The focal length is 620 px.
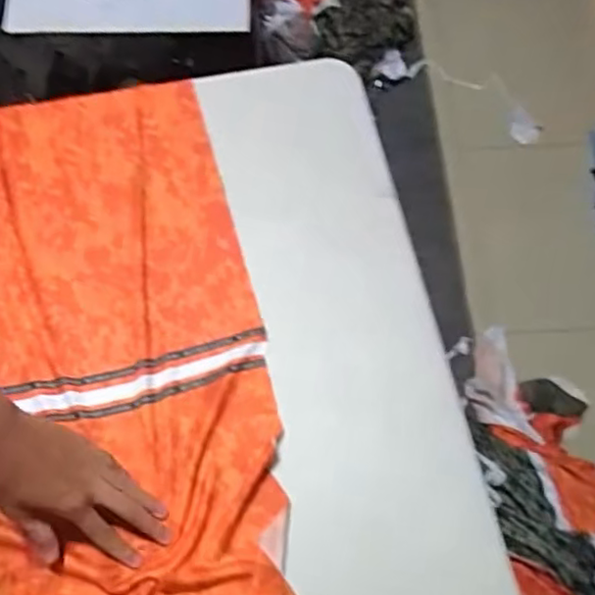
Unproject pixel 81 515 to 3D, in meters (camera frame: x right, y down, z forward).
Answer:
(-0.174, 0.177, 0.475)

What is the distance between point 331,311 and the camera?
69.0cm

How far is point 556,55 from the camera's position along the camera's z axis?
6.195 feet

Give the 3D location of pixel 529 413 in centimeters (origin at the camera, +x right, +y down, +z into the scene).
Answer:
(49.7, 25.5, 131.5)

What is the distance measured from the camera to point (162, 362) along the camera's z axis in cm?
58.3

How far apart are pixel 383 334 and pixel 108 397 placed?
282mm

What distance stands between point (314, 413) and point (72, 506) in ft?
0.90

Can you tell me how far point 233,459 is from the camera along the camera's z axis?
544 millimetres

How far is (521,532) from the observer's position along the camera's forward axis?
1.07 metres

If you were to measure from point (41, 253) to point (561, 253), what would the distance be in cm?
128.3

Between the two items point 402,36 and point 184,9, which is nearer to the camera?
point 184,9

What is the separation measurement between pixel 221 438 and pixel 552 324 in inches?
45.16

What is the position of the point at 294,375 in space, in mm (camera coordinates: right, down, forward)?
(-4, 91, 684)

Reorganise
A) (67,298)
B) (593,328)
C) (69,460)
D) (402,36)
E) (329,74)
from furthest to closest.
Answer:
(402,36) → (593,328) → (329,74) → (67,298) → (69,460)

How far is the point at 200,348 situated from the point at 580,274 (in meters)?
1.21

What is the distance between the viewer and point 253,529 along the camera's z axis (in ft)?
1.71

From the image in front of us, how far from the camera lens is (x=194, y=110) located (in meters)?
0.70

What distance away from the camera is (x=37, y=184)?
66.5 centimetres

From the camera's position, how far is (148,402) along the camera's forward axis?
0.56 metres

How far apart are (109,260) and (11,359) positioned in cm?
13.5

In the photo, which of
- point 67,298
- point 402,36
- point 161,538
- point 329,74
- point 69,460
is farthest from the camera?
point 402,36

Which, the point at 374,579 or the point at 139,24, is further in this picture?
the point at 139,24

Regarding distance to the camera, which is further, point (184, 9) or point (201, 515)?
point (184, 9)
